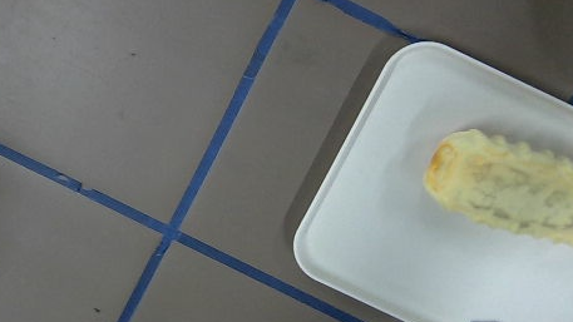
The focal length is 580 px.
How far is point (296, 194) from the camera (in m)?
0.490
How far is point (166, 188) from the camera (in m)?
0.500
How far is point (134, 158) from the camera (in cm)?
49.7
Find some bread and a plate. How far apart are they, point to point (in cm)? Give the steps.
Bread: at (519, 189), depth ~ 42.8 cm
Plate: at (374, 237), depth ~ 49.1 cm
Offset in the image plane ~ 10.4 cm
Depth offset = 49.1 - 42.8 = 6.3 cm
Total distance = sqrt(offset in the image plane**2 + depth offset**2) = sqrt(10.4**2 + 6.3**2) = 12.2 cm
